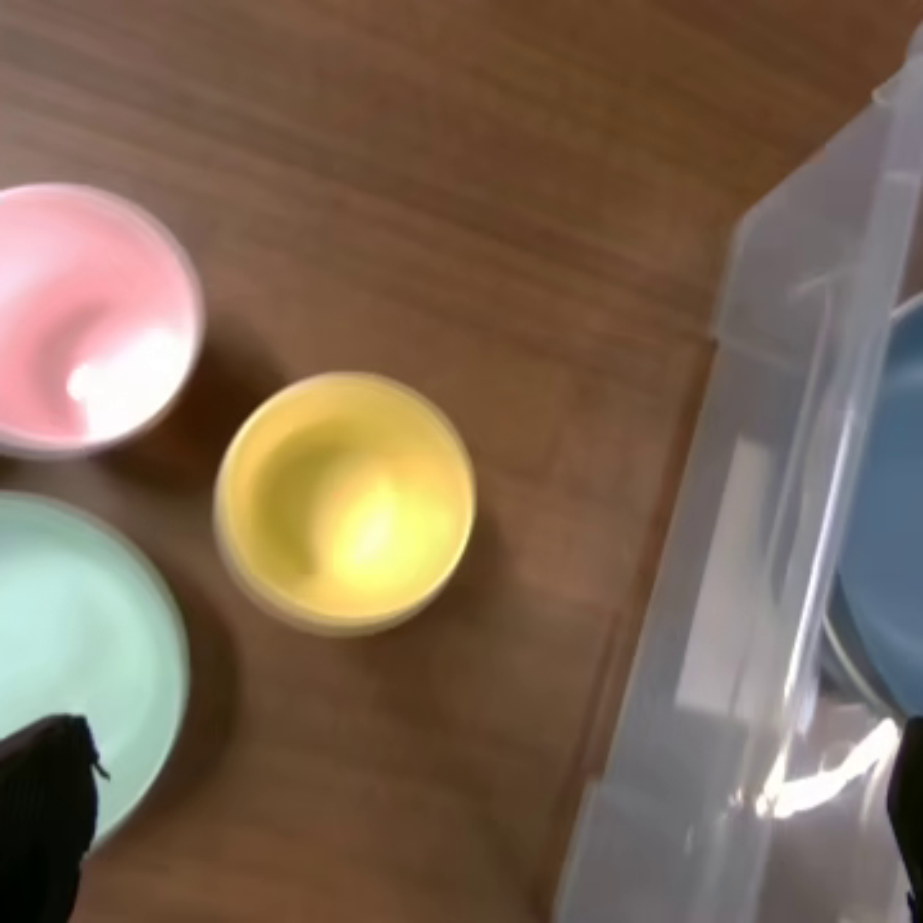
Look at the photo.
Horizontally in the photo, is the path from the pale pink bowl near (x=49, y=291) to the yellow cup to the right or to the left?

right

For the yellow cup to reach the pale pink bowl near (x=49, y=291), which vertical direction in the image does it need to move?

up

Will the fingertips stop short of the pale pink bowl near (x=49, y=291) if the gripper is pushed forward 31 cm?

no

i'm wondering: would 10 cm forward leave the fingertips short of the yellow cup?

yes

